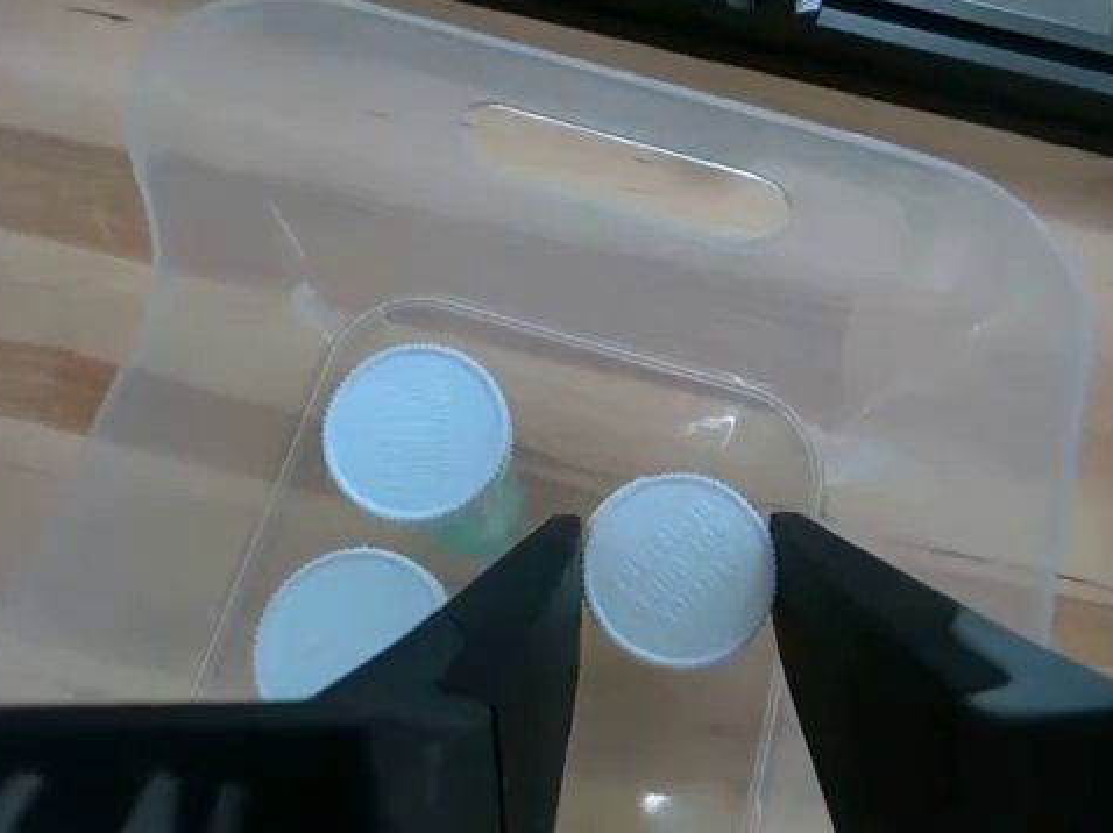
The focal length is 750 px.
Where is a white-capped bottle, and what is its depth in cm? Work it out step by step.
Pixel: (674, 568)
Edges: (678, 473), (678, 668)
Size in pixels = 668 - 473 = 195 px
True size ≈ 2.6 cm
Depth = focal length · true size / size in pixels = 750 · 2.6 / 195 = 10.0 cm
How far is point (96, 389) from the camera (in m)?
0.173
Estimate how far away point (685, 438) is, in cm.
18.1
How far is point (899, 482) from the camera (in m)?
0.184
